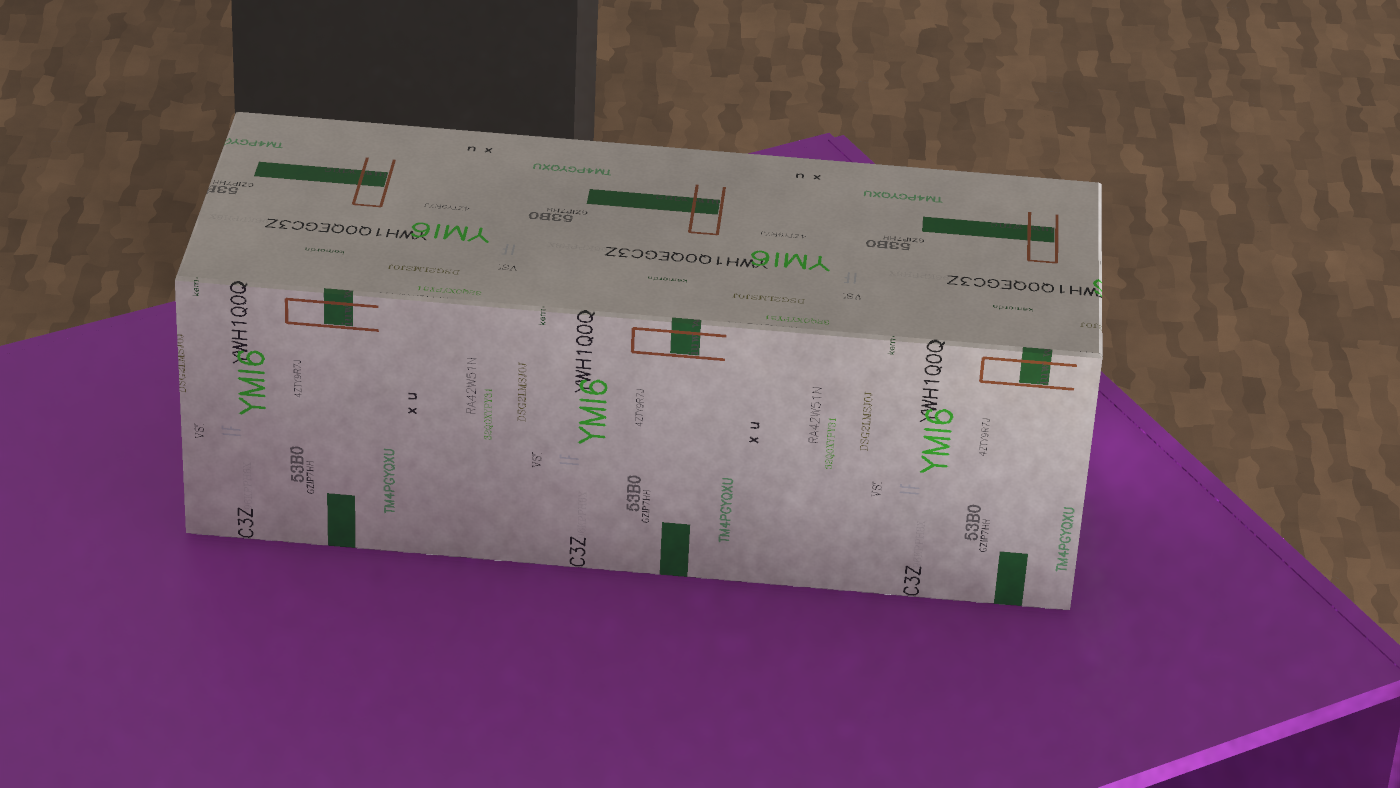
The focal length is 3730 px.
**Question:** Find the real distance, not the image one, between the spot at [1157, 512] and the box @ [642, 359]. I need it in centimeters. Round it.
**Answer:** 14 centimetres

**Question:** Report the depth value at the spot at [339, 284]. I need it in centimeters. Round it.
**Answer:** 84 centimetres

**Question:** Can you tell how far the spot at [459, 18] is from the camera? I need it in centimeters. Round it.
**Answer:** 252 centimetres

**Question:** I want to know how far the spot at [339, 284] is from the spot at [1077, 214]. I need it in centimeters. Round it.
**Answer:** 18 centimetres

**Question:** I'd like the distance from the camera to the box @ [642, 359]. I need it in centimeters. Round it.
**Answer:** 84 centimetres

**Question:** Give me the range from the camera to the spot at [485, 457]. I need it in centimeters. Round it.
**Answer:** 86 centimetres

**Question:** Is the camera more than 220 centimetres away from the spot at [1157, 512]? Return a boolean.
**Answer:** false

